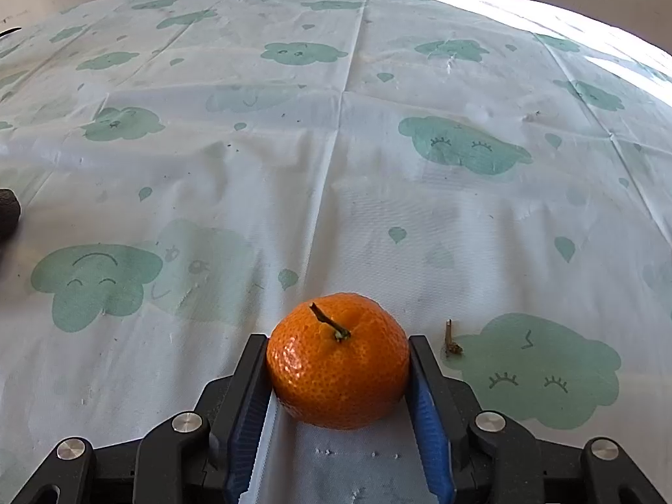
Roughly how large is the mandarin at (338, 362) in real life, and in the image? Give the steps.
Actual span ≈ 3.8 cm
Edge pixels: (272, 382), (407, 342)
Span in pixels = √((407 - 272)² + (382 - 342)²) = 141 px
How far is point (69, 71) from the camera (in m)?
0.29
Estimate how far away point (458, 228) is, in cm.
16.3
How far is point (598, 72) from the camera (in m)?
0.29
